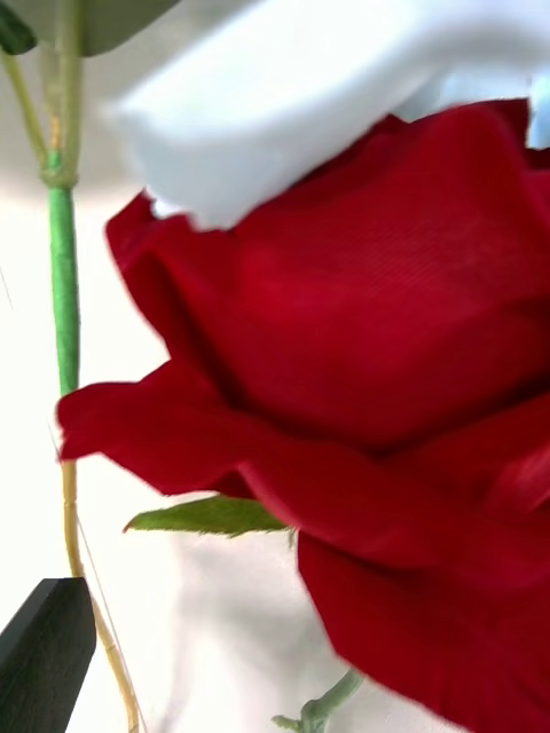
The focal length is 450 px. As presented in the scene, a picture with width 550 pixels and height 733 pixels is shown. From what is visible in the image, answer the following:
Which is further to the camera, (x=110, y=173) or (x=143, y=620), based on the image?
(x=143, y=620)

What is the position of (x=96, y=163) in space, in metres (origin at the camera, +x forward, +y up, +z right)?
(0.110, 0.051, -0.042)

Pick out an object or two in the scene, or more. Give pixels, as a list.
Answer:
- red artificial rose [377,378]

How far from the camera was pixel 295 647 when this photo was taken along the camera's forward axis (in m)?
0.127

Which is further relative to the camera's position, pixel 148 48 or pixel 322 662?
pixel 322 662

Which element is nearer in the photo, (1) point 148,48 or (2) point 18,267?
(1) point 148,48

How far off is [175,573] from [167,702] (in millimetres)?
50

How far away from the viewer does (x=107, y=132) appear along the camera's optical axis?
108 millimetres

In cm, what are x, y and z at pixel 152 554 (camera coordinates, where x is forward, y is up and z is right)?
(13.3, -5.5, -3.4)

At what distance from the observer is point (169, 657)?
5.52 inches

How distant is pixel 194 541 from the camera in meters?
0.128

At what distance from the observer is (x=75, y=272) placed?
118mm

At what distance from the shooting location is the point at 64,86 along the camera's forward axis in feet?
0.350

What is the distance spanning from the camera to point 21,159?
0.115m

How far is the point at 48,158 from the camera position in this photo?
0.368 feet

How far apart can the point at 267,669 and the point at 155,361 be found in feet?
0.316

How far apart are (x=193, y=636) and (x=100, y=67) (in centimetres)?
15.6

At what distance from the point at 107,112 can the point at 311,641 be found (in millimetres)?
148
